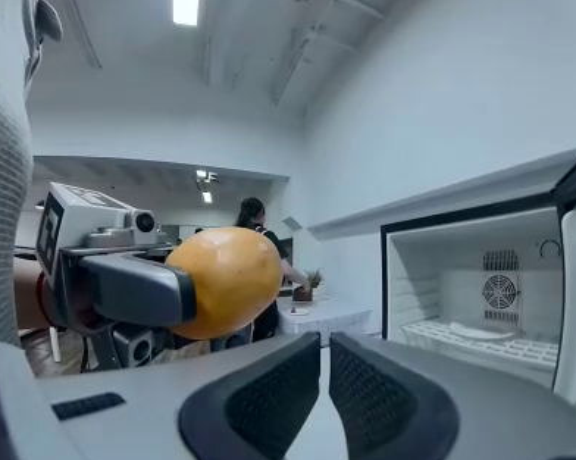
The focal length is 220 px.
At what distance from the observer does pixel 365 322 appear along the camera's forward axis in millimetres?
1439

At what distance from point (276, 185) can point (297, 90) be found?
4.644ft

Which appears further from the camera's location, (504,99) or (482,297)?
(504,99)

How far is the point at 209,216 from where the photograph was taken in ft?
15.02

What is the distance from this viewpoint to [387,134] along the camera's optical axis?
1.42m

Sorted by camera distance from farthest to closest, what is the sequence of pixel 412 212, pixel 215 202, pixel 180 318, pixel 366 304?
pixel 215 202 > pixel 366 304 > pixel 412 212 > pixel 180 318

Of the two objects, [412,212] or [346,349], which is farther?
[412,212]

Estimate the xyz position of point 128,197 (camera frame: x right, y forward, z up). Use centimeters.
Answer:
(-319.7, 401.5, 62.1)

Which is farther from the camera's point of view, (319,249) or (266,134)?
(266,134)

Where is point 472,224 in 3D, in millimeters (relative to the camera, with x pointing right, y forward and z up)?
(317, 306, 9)

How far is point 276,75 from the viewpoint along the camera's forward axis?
2.59 m

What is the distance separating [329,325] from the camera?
1.34 metres

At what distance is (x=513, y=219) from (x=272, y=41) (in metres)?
2.84

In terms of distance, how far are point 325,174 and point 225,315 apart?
2341 millimetres

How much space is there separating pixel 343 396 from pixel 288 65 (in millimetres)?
3092

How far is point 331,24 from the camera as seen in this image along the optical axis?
1659 mm

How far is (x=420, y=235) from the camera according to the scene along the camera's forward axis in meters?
0.45

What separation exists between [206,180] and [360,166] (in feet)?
12.00

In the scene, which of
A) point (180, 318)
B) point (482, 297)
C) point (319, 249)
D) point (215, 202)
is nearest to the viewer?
point (180, 318)

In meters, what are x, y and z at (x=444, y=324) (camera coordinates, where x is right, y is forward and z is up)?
(0.406, 0.474, -0.255)

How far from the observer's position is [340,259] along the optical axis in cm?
196.2

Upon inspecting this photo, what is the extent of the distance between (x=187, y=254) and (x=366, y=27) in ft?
8.62

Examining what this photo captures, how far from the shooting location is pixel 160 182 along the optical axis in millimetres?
4259
